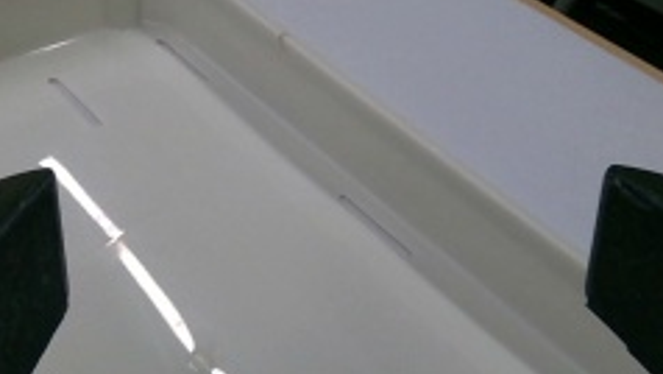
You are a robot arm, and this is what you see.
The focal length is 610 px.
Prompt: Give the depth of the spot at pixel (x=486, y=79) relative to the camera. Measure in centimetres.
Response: 34

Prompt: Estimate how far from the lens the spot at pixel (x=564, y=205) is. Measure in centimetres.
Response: 28

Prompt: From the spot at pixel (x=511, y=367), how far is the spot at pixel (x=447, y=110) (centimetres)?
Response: 13

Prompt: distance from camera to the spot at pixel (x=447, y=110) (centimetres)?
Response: 31

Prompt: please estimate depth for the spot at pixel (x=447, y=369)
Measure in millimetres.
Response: 208

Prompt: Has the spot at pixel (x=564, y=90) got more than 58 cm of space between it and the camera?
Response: no

